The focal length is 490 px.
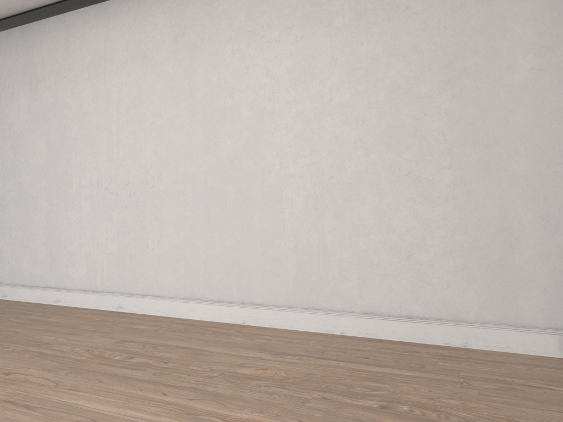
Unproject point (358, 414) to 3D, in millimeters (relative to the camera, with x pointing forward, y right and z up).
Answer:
(1748, 277, -713)

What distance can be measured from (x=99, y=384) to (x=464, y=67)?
94.9 inches

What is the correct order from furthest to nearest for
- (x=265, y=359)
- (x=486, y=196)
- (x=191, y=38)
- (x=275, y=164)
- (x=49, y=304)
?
(x=49, y=304) → (x=191, y=38) → (x=275, y=164) → (x=486, y=196) → (x=265, y=359)

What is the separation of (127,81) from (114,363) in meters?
2.27

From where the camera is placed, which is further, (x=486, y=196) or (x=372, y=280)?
(x=372, y=280)

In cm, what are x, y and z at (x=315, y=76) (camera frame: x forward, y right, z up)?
(305, 21, 87)

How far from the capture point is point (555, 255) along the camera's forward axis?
2.46 meters

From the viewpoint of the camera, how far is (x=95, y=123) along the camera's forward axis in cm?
392

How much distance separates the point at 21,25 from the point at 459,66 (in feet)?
12.4

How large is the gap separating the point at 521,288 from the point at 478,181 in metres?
0.60

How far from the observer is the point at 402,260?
9.20ft

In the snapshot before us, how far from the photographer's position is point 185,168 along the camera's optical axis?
351 centimetres

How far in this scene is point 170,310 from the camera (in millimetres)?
3536

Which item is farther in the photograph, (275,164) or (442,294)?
(275,164)

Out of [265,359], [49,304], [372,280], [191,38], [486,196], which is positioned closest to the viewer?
[265,359]

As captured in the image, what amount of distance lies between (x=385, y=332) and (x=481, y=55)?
5.33 feet

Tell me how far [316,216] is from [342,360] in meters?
0.96

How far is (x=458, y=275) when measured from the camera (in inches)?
105

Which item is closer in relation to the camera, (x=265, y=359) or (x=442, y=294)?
(x=265, y=359)

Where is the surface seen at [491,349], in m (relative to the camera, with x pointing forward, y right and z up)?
(2.57, 1.11, -0.71)

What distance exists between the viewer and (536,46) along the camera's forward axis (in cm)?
250

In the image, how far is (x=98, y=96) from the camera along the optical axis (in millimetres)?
3904

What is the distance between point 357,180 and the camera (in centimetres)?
293
